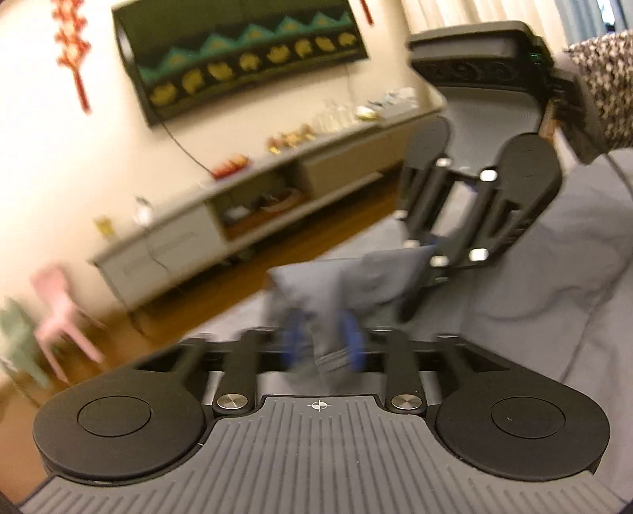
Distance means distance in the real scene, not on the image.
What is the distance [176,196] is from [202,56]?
0.793 metres

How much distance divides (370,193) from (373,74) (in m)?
0.884

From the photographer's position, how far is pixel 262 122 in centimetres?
159.8

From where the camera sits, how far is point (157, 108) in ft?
3.983

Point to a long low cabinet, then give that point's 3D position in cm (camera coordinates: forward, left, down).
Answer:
[237, 222], at (146.5, 43.1, -15.4)

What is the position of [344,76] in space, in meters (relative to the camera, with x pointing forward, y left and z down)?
(1.731, -0.144, -1.169)

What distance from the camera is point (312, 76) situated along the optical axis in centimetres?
163.5

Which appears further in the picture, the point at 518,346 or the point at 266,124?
the point at 266,124

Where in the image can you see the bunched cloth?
(317, 293)

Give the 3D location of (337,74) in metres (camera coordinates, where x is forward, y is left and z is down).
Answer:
(1.704, -0.098, -1.173)

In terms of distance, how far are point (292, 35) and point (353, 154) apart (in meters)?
0.831

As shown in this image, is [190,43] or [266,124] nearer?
[190,43]

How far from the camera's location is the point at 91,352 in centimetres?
113.9

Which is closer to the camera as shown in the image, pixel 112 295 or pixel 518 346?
pixel 518 346

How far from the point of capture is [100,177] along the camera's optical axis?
1.239m

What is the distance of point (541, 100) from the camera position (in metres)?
0.120

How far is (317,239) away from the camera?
5.165 feet

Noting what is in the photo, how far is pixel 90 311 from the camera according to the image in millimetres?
1388

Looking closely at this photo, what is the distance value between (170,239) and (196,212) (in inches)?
6.76
